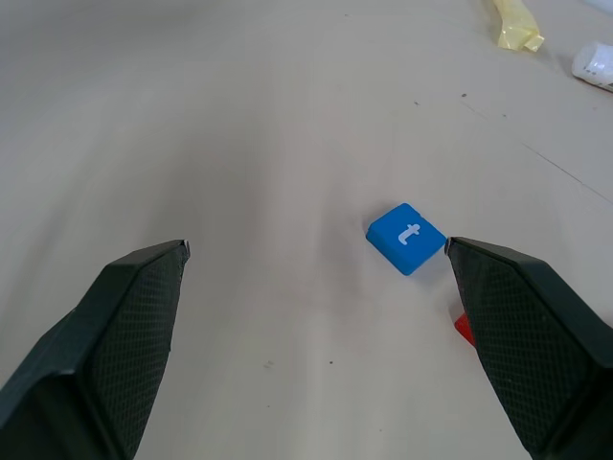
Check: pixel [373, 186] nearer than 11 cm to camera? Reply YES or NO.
NO
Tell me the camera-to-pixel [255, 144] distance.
about 22.7 cm
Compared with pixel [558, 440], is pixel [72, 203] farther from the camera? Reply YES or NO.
YES
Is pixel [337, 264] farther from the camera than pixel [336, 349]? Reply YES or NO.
YES
